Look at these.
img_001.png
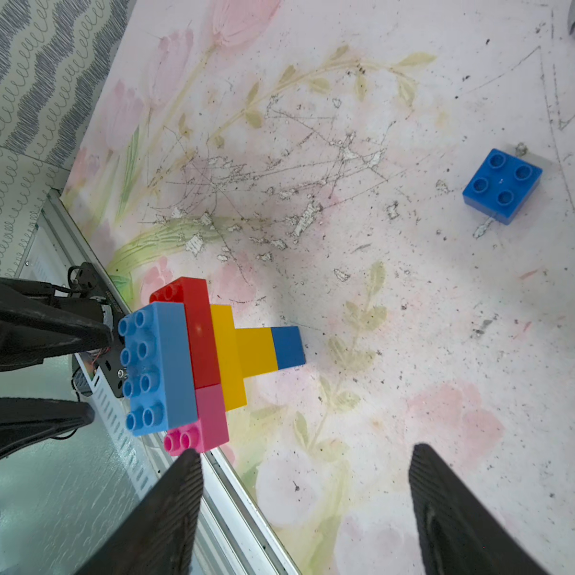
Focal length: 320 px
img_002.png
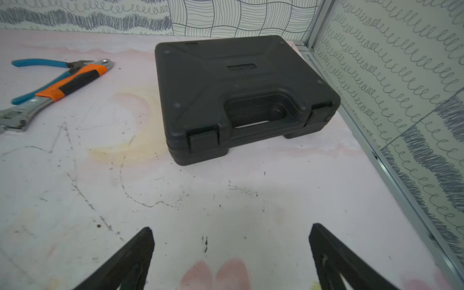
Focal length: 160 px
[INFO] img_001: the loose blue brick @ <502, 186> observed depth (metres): 0.200
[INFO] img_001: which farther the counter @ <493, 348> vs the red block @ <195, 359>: counter
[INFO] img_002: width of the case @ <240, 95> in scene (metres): 0.220
